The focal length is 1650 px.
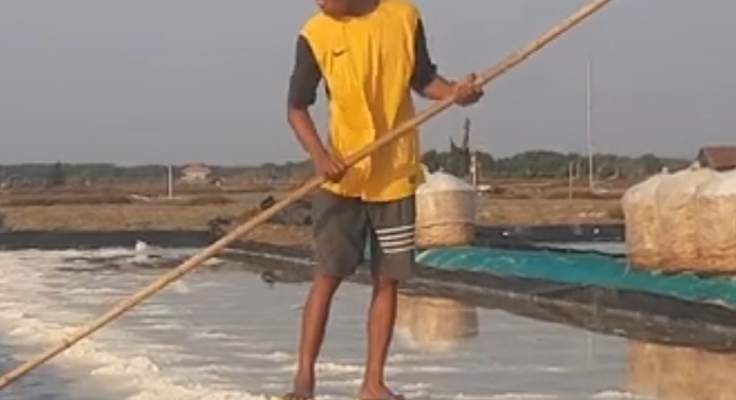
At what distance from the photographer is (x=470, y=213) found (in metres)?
16.2

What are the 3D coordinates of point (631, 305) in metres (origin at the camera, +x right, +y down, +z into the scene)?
(1.46, 0.59, 9.30)

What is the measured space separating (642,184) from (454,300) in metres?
1.47

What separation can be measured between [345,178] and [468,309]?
5208 millimetres

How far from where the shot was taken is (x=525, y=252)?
12868mm

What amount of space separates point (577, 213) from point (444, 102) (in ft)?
96.1

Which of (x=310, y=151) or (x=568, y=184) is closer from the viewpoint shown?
(x=310, y=151)

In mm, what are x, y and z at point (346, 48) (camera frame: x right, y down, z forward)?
(-69, -491, 5348)

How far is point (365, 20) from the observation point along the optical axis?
17.6ft

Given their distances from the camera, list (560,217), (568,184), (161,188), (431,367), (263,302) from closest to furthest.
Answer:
1. (431,367)
2. (263,302)
3. (560,217)
4. (568,184)
5. (161,188)

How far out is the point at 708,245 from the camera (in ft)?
32.8

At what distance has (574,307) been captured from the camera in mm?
9934

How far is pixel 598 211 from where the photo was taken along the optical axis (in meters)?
35.6

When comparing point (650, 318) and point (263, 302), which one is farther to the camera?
point (263, 302)

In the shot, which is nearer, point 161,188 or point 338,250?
point 338,250

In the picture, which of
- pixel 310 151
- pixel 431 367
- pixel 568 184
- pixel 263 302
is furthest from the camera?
pixel 568 184

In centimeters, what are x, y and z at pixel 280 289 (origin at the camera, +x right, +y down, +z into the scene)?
(-68, 70, 1281)

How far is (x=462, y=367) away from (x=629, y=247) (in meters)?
4.40

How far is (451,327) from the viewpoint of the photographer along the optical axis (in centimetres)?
892

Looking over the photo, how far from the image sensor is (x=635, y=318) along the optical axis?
9.15 metres

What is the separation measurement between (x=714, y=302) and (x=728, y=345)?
1356mm

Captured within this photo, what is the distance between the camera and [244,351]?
24.6 feet

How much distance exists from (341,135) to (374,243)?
0.37 metres
